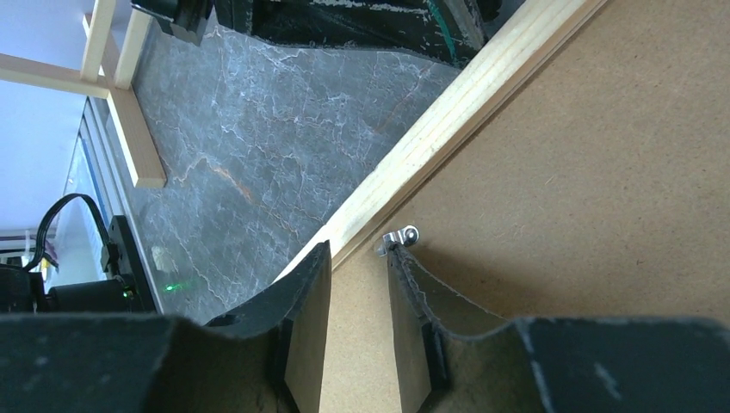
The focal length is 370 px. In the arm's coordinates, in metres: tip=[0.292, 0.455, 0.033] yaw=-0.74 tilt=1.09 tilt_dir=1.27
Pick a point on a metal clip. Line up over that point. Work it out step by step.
Metal clip: pixel (404, 237)
Going straight down, the gripper lands at: (380, 247)
Gap right in the picture ≈ 0.013 m
Gap up in the picture ≈ 0.005 m
Picture right, in the arm's axes = (cos(yaw), sin(yaw)) = (cos(-0.74), sin(-0.74)) = (0.738, -0.674)
Picture up, in the arm's axes = (-sin(yaw), cos(yaw)) = (0.674, 0.738)
Move = gap right * picture right + gap up * picture up = 0.013 * (0.738, -0.674) + 0.005 * (0.674, 0.738) = (0.013, -0.005) m
New position = tip + move = (0.292, 0.455) + (0.013, -0.005) = (0.305, 0.450) m
Distance to move = sqrt(0.013^2 + (-0.005)^2) = 0.014 m
Lined up before the move (within 0.02 m)? 0.014 < 0.02, so yes
